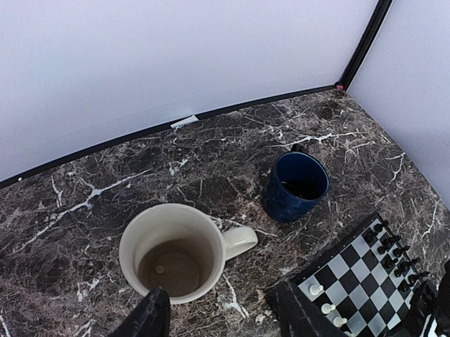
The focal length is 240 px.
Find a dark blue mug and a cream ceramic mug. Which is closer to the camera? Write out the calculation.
Dark blue mug: at (297, 184), depth: about 39.9 cm
Cream ceramic mug: at (174, 249), depth: about 30.3 cm
Depths: 30.3 < 39.9
Closer: cream ceramic mug
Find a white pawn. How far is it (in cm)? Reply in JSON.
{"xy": [314, 289], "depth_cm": 30.1}
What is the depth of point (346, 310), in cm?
28.4
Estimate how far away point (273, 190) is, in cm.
34.1
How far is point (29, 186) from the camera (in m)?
0.34
